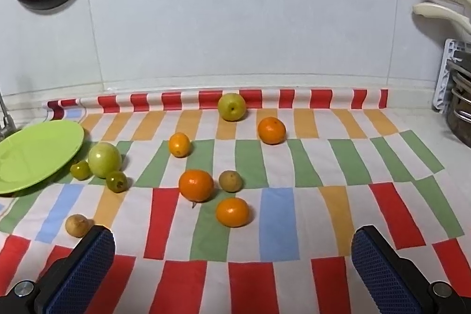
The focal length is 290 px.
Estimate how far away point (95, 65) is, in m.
0.529
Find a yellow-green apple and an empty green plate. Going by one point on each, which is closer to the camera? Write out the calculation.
Yellow-green apple: pixel (231, 106), depth ≈ 48.4 cm
Empty green plate: pixel (31, 156), depth ≈ 42.2 cm
Comparison: 42.2 < 48.4
Closer to the camera: empty green plate
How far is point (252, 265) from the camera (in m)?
0.258
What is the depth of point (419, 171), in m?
0.355
